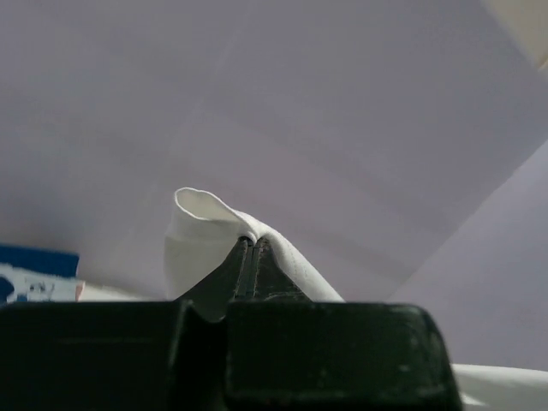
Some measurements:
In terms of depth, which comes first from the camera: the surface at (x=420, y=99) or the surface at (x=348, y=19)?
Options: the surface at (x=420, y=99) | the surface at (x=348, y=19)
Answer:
the surface at (x=348, y=19)
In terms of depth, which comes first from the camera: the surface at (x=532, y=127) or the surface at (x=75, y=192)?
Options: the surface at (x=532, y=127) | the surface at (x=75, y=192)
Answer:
the surface at (x=75, y=192)
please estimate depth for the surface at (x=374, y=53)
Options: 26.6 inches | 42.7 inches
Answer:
26.6 inches
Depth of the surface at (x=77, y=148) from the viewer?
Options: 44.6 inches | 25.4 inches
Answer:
25.4 inches
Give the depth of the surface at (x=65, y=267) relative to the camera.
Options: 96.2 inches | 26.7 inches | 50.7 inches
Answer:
26.7 inches
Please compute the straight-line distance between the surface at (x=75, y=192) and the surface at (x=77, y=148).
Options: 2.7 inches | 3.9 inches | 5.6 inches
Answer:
3.9 inches
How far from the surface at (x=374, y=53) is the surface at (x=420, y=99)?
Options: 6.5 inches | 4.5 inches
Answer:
6.5 inches
